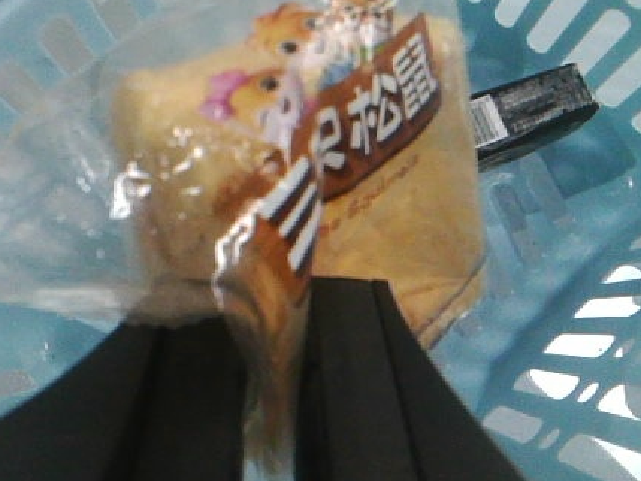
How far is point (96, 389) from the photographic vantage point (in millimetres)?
83

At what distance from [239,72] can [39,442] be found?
63mm

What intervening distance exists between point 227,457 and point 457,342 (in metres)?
0.262

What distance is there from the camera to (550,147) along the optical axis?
13.65 inches

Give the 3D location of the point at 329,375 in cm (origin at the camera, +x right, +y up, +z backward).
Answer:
(0.1, -1.6, -9.1)

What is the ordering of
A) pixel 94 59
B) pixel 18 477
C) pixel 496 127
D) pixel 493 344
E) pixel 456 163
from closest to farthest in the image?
pixel 18 477, pixel 456 163, pixel 94 59, pixel 496 127, pixel 493 344

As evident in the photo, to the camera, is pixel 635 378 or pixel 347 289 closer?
pixel 347 289

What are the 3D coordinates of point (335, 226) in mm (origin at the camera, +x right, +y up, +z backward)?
(3, 3, -131)

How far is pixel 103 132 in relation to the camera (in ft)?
0.386

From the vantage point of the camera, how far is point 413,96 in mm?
136

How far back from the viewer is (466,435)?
0.084 metres

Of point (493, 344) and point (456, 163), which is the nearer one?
point (456, 163)

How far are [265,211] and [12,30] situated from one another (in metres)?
0.128

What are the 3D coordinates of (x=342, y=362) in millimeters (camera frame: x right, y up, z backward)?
(3, -15, -94)

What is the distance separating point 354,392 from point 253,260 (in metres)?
0.024

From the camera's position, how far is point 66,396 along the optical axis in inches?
3.20

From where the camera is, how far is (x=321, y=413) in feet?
0.277

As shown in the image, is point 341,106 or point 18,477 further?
point 341,106

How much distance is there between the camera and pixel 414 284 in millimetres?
150

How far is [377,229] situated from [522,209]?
21.9cm

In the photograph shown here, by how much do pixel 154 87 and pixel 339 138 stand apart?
3.3 cm

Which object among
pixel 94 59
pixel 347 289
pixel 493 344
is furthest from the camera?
pixel 493 344

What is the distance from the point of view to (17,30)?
19.3cm
